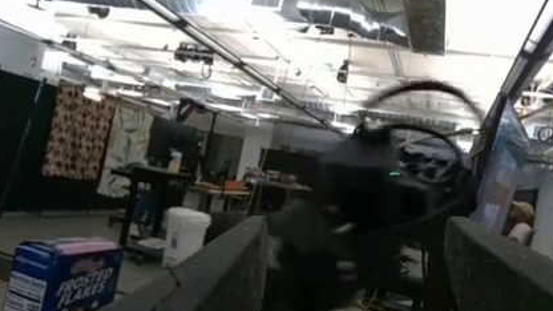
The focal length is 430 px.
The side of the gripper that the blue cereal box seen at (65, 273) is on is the left.
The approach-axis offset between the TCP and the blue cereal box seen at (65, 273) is 7.1 inches.
